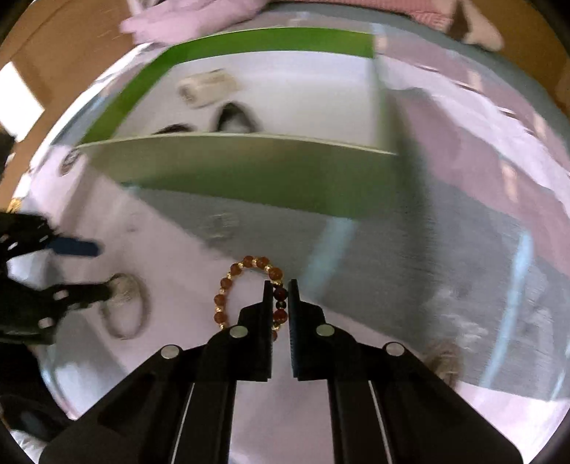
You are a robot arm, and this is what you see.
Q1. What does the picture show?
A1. A black gripper is over a patterned cloth with a brown beaded loop, a few other small items, and an open green box with a white interior holding some small objects.

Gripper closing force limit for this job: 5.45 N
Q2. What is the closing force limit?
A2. The gripper's closing force limit is 5.45 N.

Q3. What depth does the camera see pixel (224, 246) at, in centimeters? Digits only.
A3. 15.9

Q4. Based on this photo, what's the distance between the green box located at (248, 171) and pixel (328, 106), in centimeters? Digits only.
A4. 13.8

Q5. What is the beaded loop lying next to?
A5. The open green box

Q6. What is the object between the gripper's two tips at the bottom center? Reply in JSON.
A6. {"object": "brown beaded bracelet"}

